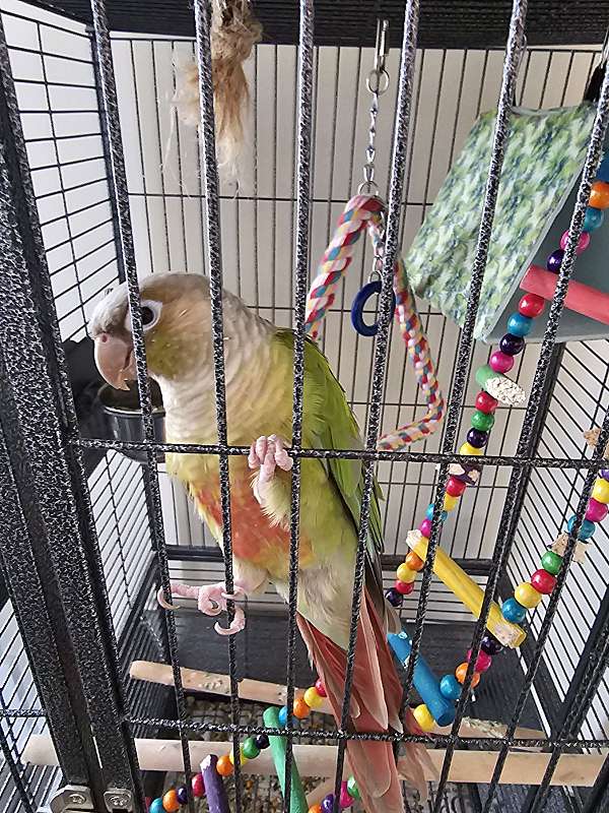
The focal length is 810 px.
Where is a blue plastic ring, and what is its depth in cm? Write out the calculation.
Location: (361, 306)
Edges: (359, 334), (377, 279)
Size in the image = √((377 − 359)² + (334 − 279)²) = 58 px
Physical size ≈ 3.2 cm
Depth = focal length × physical size / size in the image = 810 × 3.2 / 58 = 44.7 cm
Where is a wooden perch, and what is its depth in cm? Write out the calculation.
Location: (278, 694)
Edges: (129, 670), (543, 737)
Size in the image = √((543 − 129)² + (737 − 670)²) = 419 px
Physical size ≈ 28.9 cm
Depth = focal length × physical size / size in the image = 810 × 28.9 / 419 = 55.9 cm
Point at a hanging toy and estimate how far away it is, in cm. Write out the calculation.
Location: (402, 292)
Edges: (381, 20), (399, 447)
Size in the image = √((399 − 381)² + (447 − 20)²) = 427 px
Physical size ≈ 24.0 cm
Depth = focal length × physical size / size in the image = 810 × 24.0 / 427 = 45.5 cm
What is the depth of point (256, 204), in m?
0.59
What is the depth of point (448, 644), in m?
0.67
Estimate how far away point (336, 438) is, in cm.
38.3
